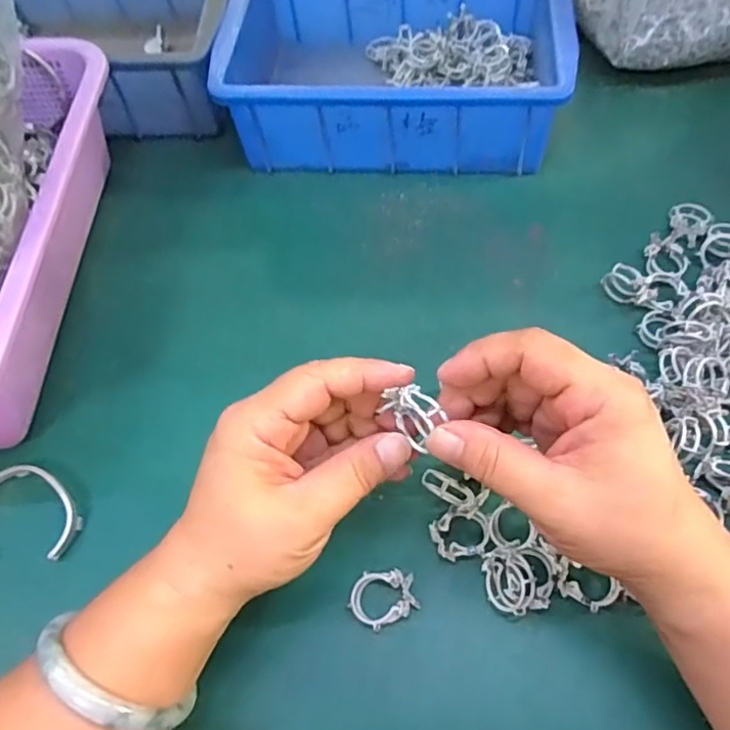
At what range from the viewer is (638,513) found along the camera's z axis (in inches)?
7.81

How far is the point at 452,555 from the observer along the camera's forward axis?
28.8 cm

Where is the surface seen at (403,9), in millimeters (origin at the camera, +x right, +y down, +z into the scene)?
(33, -294, 494)

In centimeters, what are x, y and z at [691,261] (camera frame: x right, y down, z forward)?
(21.2, -6.7, 36.7)

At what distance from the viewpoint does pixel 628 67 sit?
45.5 centimetres

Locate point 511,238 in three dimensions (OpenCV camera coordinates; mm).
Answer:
(103, -88, 405)

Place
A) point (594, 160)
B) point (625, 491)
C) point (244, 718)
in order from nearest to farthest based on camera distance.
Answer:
point (625, 491)
point (244, 718)
point (594, 160)

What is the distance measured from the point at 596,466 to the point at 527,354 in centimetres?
4.7

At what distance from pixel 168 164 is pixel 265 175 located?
0.085m

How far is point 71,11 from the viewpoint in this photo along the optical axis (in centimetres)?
56.5

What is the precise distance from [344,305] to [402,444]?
0.539ft

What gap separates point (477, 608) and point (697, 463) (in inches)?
5.41

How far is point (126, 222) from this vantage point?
0.449 m

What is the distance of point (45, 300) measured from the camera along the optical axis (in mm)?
351

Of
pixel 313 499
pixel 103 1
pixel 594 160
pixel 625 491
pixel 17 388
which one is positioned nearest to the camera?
pixel 625 491

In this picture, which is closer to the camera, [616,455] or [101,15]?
[616,455]

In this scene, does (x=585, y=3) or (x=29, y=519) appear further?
(x=585, y=3)

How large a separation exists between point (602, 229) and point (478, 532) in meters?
0.229

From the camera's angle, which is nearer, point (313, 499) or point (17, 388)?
point (313, 499)

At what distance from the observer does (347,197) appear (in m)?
0.435

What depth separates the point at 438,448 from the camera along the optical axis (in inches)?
8.84

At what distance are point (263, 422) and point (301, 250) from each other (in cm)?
21.2

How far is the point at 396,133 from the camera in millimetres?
413
